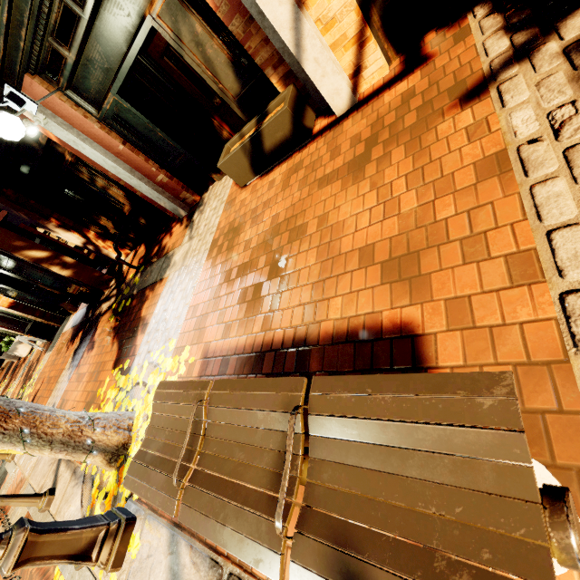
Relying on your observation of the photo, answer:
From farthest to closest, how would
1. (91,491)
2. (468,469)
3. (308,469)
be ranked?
(91,491)
(308,469)
(468,469)

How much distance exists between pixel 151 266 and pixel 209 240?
2472mm

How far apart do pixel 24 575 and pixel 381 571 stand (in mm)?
6170

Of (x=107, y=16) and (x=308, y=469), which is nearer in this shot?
(x=308, y=469)

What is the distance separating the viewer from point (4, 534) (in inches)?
86.9

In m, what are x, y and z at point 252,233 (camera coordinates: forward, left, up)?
(3.79, 0.49, 0.74)

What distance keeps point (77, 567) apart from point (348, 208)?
4.44 metres

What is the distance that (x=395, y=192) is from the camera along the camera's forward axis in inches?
92.2

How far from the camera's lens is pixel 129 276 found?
7578 mm

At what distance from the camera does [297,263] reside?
2.81 m

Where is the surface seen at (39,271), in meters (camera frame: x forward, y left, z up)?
(8.24, 7.12, 0.53)

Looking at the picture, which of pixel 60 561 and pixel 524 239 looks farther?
pixel 60 561

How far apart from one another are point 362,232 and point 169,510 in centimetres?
226

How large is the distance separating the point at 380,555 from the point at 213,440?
106 cm

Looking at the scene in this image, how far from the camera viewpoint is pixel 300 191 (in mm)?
3418

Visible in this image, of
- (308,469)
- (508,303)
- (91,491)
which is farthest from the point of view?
(91,491)

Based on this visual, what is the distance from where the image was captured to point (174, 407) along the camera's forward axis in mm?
2053

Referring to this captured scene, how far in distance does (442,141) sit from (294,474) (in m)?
2.47

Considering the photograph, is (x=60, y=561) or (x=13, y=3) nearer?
(x=60, y=561)

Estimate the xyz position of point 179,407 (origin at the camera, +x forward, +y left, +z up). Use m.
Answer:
(2.00, 0.76, -0.81)

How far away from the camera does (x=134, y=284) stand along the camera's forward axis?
675 centimetres

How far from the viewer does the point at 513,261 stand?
5.04ft

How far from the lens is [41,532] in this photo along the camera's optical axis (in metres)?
2.29
